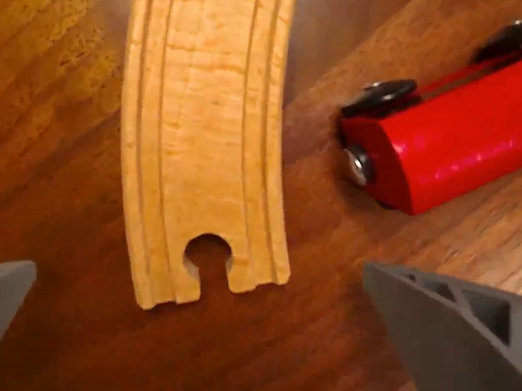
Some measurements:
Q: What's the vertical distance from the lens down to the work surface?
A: Approx. 13.5 cm.
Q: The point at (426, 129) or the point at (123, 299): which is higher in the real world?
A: The point at (426, 129).
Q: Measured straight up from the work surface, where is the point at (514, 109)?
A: Approx. 3.6 cm.
